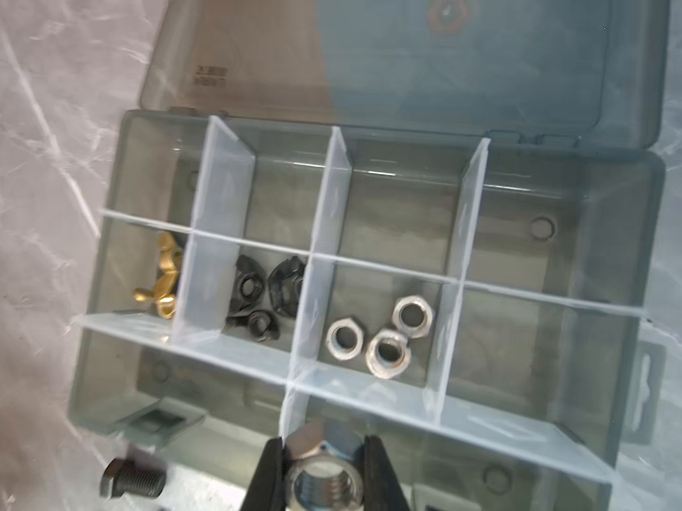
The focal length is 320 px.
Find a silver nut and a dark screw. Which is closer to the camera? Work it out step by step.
Silver nut: pixel (386, 350), depth: about 20.2 cm
Dark screw: pixel (122, 477), depth: about 23.2 cm
Compare the depths: 20.2 < 23.2
Closer to the camera: silver nut
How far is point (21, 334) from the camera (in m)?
0.286
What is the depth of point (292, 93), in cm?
23.2
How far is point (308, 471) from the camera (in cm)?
9.1
